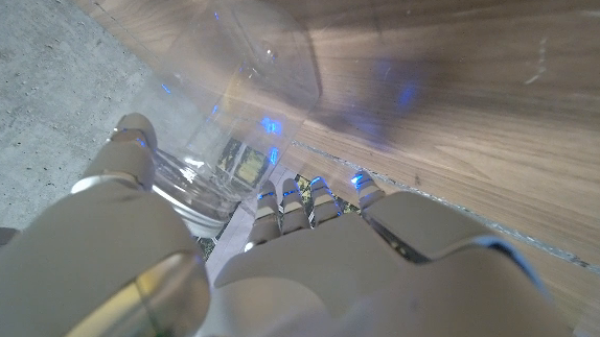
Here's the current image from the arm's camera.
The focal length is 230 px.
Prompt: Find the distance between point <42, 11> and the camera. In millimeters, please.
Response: About 492 mm.

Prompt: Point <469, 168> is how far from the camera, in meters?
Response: About 0.164 m.

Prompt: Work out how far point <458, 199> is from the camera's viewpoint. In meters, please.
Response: Estimated at 0.214 m.

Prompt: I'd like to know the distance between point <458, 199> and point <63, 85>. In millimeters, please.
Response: About 835 mm, straight-line.

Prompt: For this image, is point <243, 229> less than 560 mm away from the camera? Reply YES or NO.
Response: NO

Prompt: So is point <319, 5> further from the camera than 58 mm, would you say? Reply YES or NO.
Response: YES

